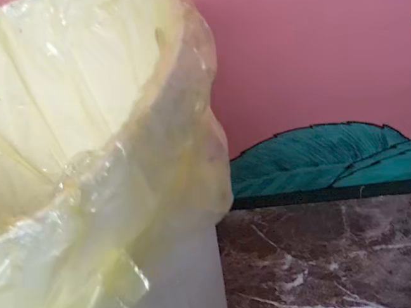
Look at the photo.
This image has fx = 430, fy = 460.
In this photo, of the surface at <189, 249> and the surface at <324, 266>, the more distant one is the surface at <324, 266>.
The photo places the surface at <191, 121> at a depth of 0.210m.
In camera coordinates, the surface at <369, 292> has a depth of 0.434m.
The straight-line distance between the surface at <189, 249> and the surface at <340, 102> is 0.302m.
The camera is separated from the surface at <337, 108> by 0.506m.
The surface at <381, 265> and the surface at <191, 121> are 0.321m apart.
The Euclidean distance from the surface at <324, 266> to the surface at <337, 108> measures 0.153m.
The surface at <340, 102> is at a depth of 0.502m.
